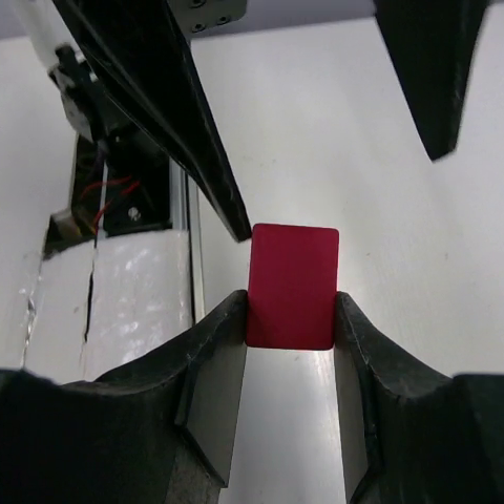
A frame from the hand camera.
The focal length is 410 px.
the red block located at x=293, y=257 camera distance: 0.142 m
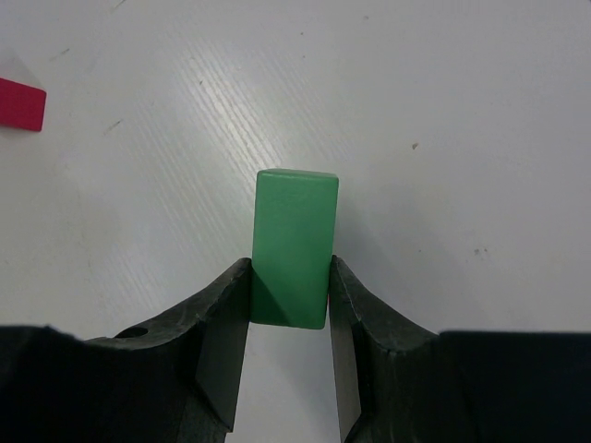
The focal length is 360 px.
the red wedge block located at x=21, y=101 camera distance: 0.244 m
